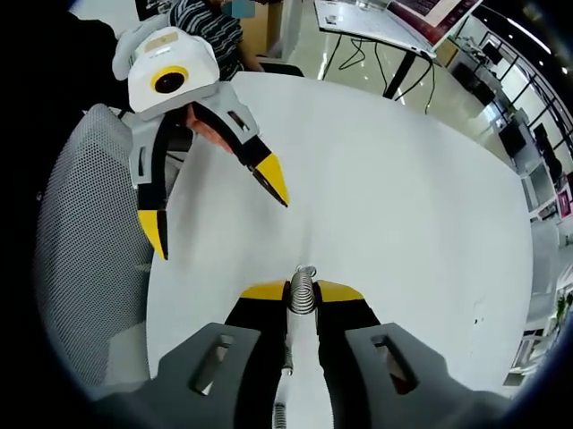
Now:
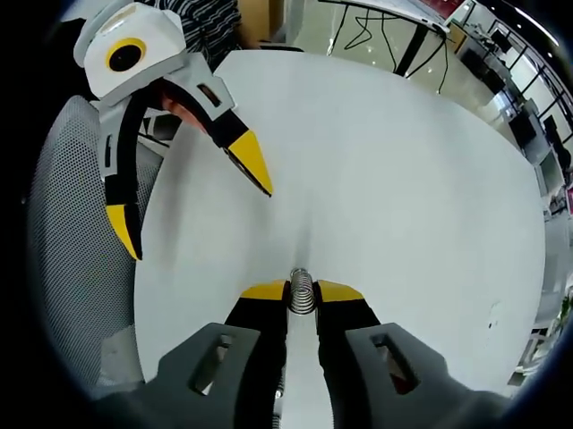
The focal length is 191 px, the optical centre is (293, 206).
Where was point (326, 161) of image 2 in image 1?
[325, 178]
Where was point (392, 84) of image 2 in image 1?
[385, 108]
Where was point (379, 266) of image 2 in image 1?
[370, 267]
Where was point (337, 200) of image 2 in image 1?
[334, 211]
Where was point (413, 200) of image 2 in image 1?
[399, 212]
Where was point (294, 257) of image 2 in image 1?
[298, 259]
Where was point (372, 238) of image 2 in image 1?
[363, 243]
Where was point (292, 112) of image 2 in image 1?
[296, 134]
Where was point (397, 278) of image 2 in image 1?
[386, 278]
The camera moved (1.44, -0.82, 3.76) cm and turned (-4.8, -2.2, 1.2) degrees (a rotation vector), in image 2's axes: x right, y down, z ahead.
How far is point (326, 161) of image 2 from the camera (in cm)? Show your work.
Same point in image 1: (325, 178)
Lens distortion: small
With the camera's turn undone = (325, 178) rotated by (4.8, 2.2, -1.2) degrees = (332, 160)
Disparity in x = 332 − 326 = 6 px, too small to triangulate
Depth by eye ≈ 22.5 cm
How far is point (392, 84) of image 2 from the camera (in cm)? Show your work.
Same point in image 1: (385, 108)
Lens distortion: too large to triangulate
Depth by eye ≈ 28.1 cm
